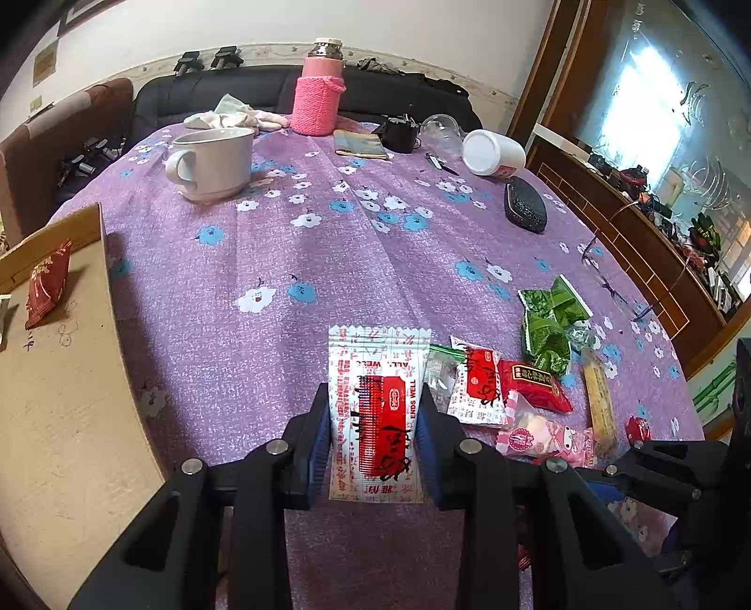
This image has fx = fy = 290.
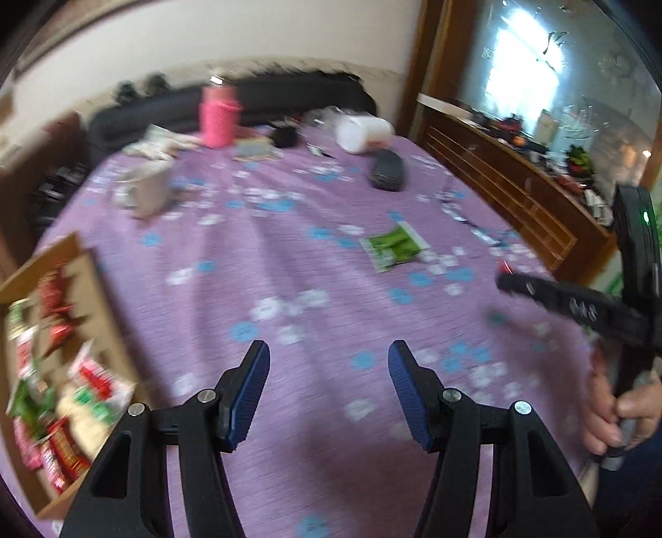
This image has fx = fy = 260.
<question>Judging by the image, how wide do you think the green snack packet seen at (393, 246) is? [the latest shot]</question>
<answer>The true width of the green snack packet seen at (393, 246) is 0.041 m.</answer>
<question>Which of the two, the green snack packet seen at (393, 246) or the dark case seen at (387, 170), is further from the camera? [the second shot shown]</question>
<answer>Looking at the green snack packet seen at (393, 246) and the dark case seen at (387, 170), the one further back is the dark case.</answer>
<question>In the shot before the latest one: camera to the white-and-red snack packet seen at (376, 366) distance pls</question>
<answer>Measured from the camera, the white-and-red snack packet seen at (376, 366) is 0.104 m away.</answer>
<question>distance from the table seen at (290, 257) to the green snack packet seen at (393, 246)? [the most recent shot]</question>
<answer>The table seen at (290, 257) and the green snack packet seen at (393, 246) sit about 0.120 m from each other.</answer>
